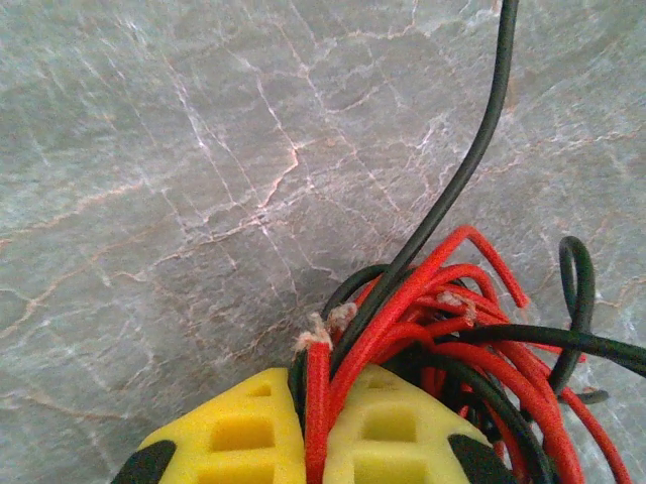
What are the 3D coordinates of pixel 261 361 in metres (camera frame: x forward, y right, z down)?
(0.109, -0.015, 0.033)

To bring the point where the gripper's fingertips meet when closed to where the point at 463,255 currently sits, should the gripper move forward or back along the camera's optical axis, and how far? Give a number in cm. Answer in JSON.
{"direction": "forward", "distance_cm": 3.3}

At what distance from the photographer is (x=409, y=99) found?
0.404 feet

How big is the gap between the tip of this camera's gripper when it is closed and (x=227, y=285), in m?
0.04

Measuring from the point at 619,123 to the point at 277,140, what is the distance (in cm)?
12.8

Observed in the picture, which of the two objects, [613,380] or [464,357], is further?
[613,380]

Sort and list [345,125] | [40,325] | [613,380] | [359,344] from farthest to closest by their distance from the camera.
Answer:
[613,380], [345,125], [40,325], [359,344]

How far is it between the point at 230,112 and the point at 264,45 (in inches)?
0.87

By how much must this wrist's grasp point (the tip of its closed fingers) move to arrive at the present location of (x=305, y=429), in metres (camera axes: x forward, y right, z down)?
(-0.033, -0.003, -0.006)

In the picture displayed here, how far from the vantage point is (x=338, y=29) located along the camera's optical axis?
11.8 cm

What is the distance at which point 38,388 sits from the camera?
95 mm

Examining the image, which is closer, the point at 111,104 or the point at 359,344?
the point at 359,344

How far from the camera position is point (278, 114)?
0.368 ft

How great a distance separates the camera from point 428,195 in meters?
0.12

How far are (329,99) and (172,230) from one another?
0.06m

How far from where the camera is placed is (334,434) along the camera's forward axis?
2.50 inches

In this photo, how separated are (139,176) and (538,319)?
0.432ft

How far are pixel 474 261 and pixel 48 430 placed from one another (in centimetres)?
12.6

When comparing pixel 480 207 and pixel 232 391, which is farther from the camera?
pixel 480 207

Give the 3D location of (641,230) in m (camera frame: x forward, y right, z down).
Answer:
(0.146, 0.120, -0.005)

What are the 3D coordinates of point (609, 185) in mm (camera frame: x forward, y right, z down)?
(143, 106, -21)

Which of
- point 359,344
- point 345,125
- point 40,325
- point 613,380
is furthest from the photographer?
point 613,380

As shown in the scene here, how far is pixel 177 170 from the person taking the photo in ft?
0.34

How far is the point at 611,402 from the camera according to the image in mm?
140

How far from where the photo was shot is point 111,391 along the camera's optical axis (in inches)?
3.91

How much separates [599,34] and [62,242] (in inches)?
7.41

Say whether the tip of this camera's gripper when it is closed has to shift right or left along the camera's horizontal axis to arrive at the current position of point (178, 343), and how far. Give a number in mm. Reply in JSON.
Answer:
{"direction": "left", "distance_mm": 38}
